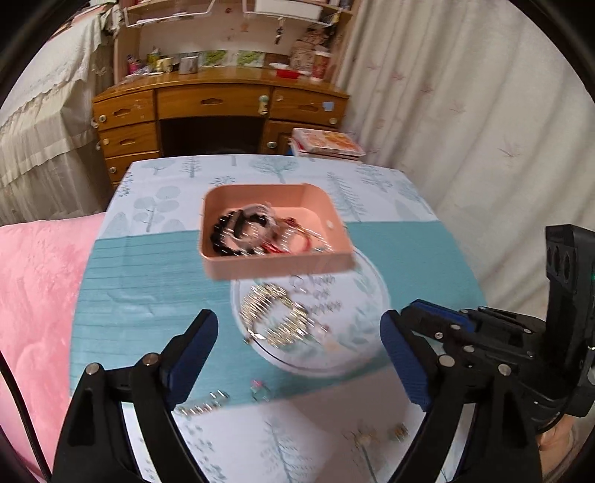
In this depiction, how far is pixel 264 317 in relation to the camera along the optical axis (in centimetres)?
24.7

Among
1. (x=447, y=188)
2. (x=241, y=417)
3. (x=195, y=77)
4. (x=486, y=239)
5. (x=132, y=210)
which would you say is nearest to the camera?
(x=241, y=417)

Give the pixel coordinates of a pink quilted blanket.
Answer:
(40, 297)

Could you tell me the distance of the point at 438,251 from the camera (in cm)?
38.0

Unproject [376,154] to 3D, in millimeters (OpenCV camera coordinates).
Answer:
(319, -390, 811)

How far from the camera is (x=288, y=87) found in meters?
0.77

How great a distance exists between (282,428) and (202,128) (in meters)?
1.31

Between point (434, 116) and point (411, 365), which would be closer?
point (411, 365)

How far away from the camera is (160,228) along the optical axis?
11.40 inches

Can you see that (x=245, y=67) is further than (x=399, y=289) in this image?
Yes

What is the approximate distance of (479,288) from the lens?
347 millimetres

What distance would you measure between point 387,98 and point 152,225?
0.90m

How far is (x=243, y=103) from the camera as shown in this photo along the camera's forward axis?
787mm

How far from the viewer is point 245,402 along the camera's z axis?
0.19 metres

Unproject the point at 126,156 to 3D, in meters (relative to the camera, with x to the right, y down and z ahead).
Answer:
(-0.817, -0.466, 0.808)

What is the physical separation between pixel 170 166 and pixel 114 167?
0.84 m

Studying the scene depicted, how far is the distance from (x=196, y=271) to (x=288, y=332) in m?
0.13

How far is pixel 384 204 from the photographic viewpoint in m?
0.43
